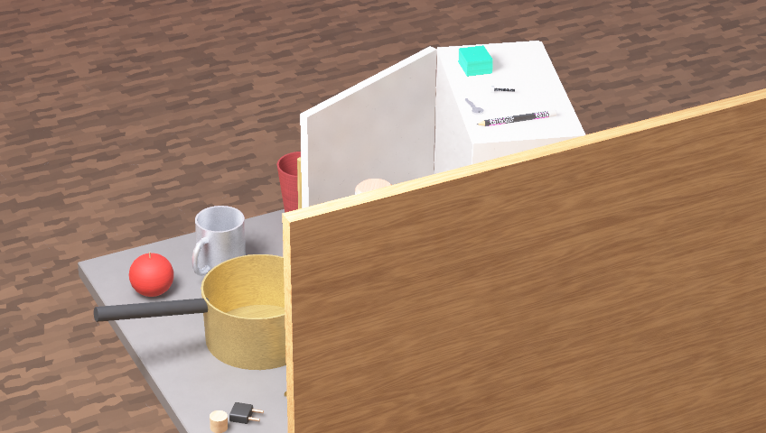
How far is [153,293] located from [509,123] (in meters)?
0.617

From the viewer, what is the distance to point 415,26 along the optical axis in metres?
5.398

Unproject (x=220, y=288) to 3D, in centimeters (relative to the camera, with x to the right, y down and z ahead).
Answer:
(-24.8, 11.0, 299.6)

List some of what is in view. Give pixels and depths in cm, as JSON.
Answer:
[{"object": "plug", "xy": [243, 413], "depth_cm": 280.3}, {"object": "block", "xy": [475, 60], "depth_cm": 301.9}]

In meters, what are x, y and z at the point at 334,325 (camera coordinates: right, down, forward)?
(-0.056, 0.126, 2.263)

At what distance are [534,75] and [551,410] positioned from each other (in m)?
0.708

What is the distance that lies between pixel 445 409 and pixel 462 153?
2.868 feet

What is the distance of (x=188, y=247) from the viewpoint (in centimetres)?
318.5

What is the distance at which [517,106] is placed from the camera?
2952 millimetres

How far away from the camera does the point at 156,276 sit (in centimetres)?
303.0

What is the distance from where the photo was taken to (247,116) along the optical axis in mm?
4977

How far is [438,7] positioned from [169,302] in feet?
9.042

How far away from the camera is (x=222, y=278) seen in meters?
2.991

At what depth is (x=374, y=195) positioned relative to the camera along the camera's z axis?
2205 millimetres

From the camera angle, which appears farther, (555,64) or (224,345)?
(555,64)

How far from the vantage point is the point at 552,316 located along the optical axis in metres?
2.419

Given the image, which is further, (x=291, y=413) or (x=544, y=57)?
(x=544, y=57)
